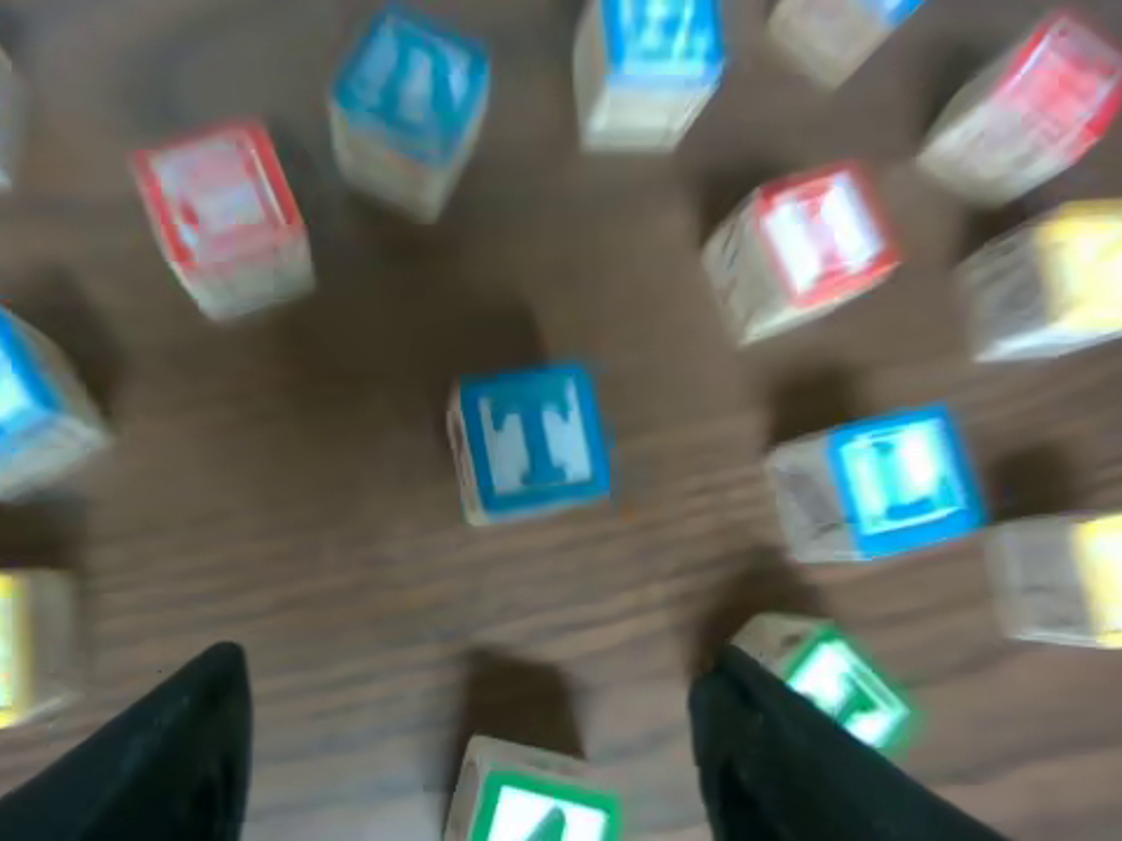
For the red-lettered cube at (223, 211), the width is 3.1 centimeters.
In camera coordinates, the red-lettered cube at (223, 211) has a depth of 17.0 centimeters.
